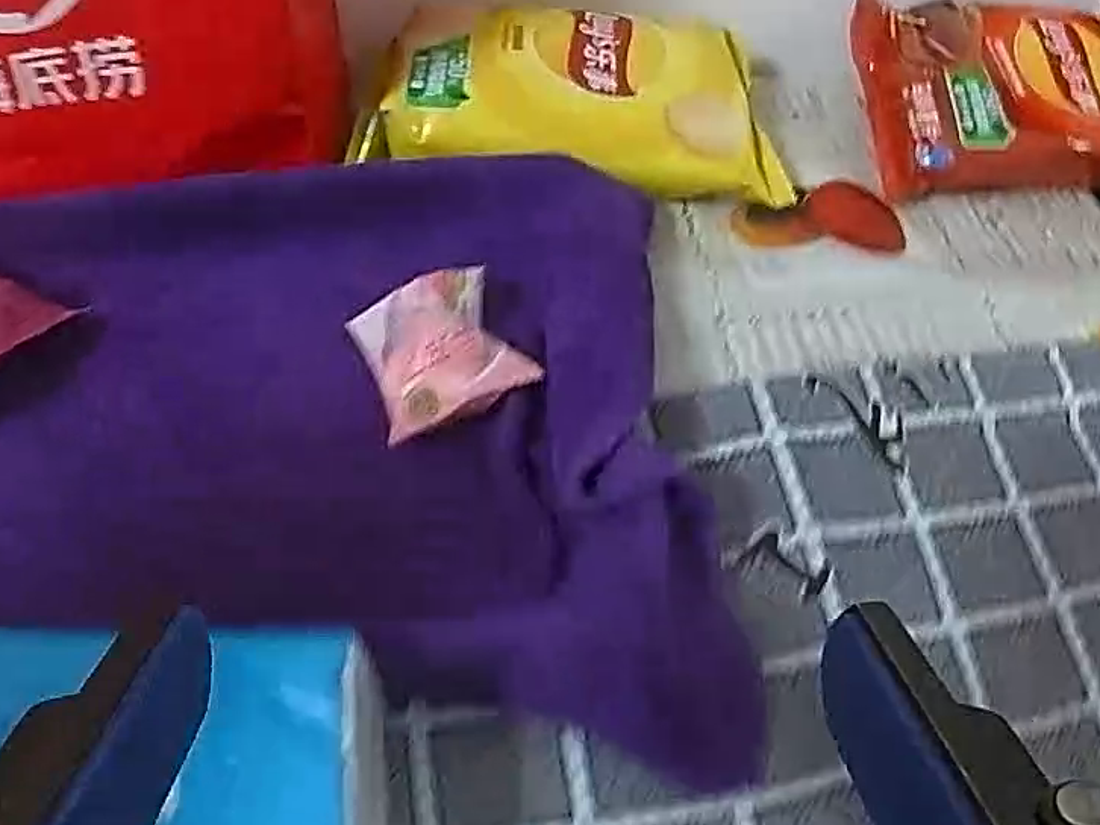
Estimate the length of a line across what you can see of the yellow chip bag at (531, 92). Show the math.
Physical size ~ 16.3 cm
Edge pixels: (387, 75), (755, 119)
Size in pixels = sqrt((755 - 387)**2 + (119 - 75)**2) = 371 px
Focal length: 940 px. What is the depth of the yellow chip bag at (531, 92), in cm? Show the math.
Depth = focal length * physical size / size in pixels = 940 * 16.3 / 371 = 41.3 cm
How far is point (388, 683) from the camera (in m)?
0.245
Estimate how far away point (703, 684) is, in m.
0.237
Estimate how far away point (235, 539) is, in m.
0.290
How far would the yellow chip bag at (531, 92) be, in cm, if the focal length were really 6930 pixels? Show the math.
Depth = focal length * physical size / size in pixels = 6930 * 16.3 / 371 = 304.5 cm
